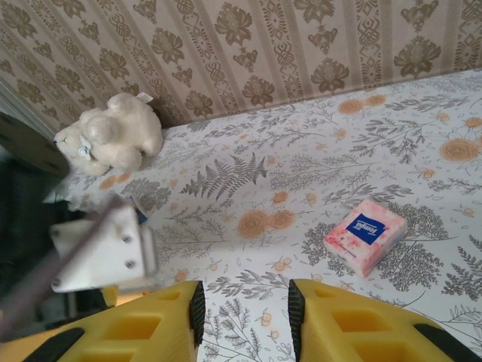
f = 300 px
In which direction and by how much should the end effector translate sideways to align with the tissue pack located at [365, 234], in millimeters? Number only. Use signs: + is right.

131

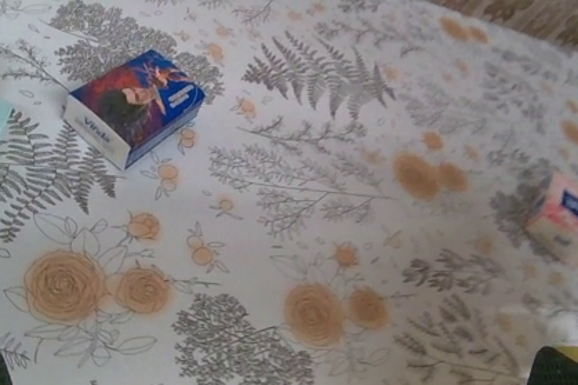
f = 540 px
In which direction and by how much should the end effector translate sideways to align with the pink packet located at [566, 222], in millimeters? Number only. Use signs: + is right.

255

